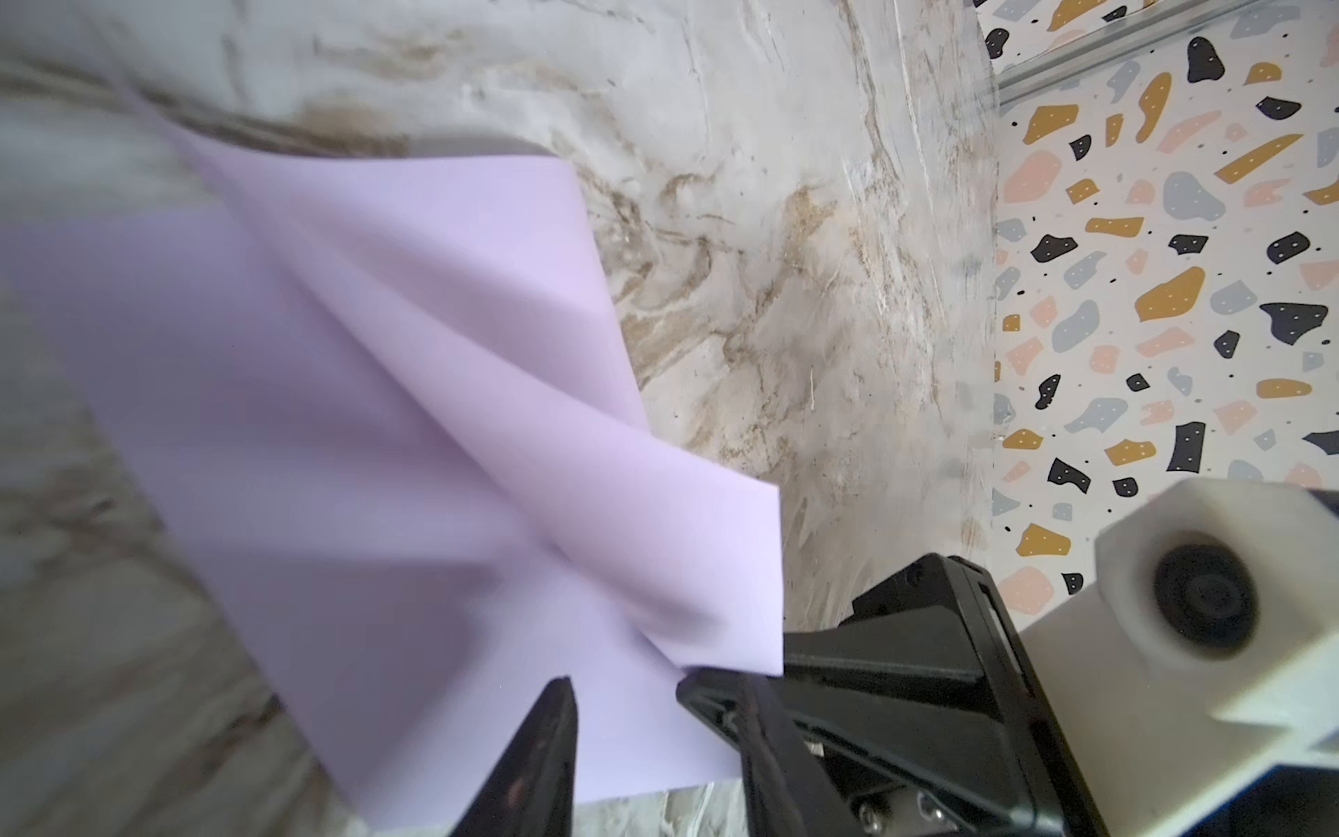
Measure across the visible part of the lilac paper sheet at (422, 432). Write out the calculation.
True size ≈ 16.8 cm
Edge pixels: (241, 149), (652, 789)
Size in pixels = √((652 - 241)² + (789 - 149)²) = 761 px
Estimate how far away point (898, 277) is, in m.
0.311
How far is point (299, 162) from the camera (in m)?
0.081
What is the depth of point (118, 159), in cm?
6.6
